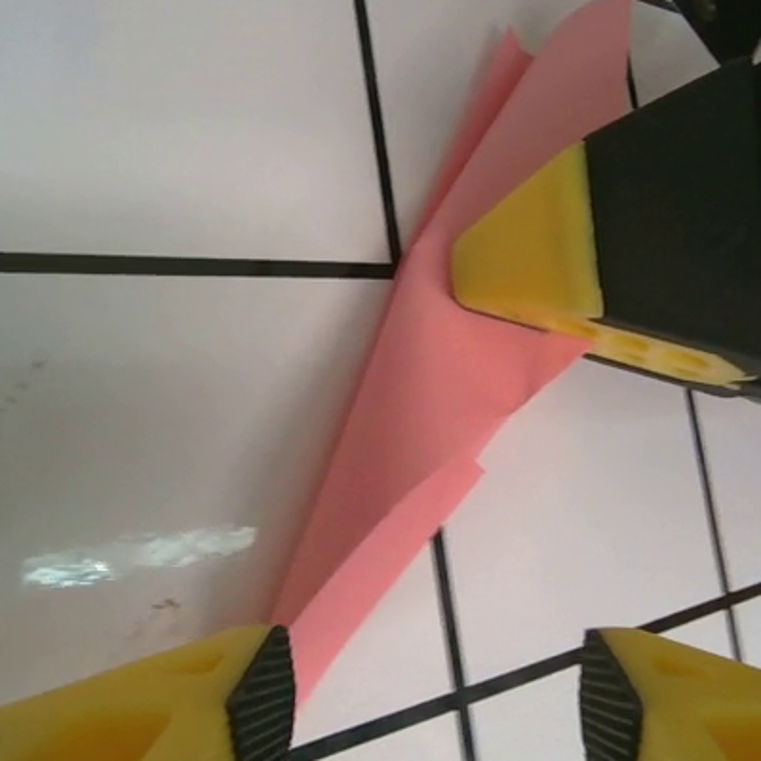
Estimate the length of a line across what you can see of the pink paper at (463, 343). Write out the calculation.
Real span ≈ 4.1 cm
Opposite edges: (386, 315), (554, 377)
Apparent span = √((554 − 386)² + (377 − 315)²) = 179 px
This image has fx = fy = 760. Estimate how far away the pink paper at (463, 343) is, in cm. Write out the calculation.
Distance = focal length × real span ÷ apparent span = 760 × 4.1 ÷ 179 = 17.4 cm
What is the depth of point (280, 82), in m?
0.173
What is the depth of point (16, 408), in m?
0.132
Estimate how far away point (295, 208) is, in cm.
16.9
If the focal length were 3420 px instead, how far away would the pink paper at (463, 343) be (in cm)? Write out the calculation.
Distance = focal length × real span ÷ apparent span = 3420 × 4.1 ÷ 179 = 78.3 cm
